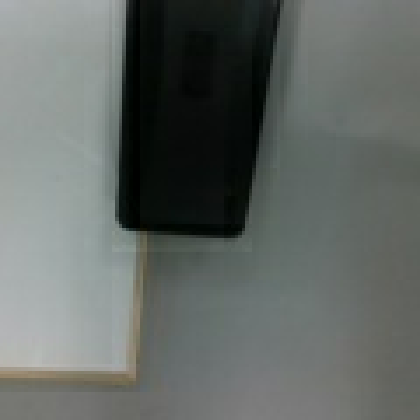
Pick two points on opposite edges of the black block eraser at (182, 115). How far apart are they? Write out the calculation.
True size ~ 4.8 cm
Edge pixels: (122, 112), (259, 119)
Size in pixels = sqrt((259 - 122)**2 + (119 - 112)**2) = 137 px
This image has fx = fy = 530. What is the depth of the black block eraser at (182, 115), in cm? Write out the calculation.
Distance from the camera = focal length * true size / size in pixels = 530 * 4.8 / 137 = 18.6 cm
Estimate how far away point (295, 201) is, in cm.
25.0
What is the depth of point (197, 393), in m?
0.282
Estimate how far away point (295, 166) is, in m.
0.244
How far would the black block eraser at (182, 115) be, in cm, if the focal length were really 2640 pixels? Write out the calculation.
Distance from the camera = focal length * true size / size in pixels = 2640 * 4.8 / 137 = 92.5 cm
